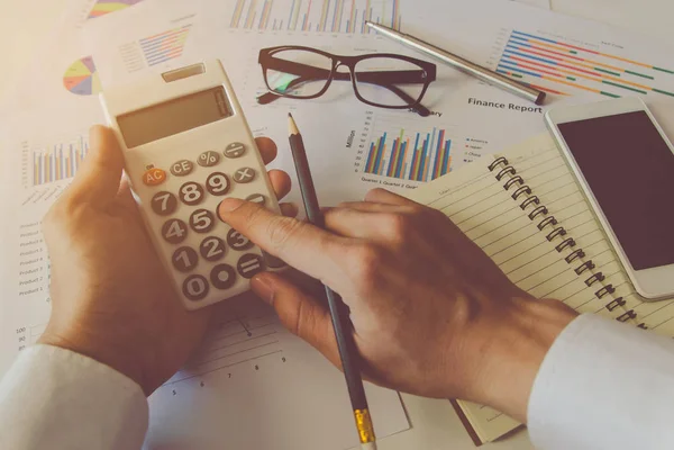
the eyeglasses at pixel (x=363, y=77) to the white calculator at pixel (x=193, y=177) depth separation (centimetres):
11.2
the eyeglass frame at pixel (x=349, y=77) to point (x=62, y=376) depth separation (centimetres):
17.0
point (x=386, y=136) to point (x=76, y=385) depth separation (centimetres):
13.7
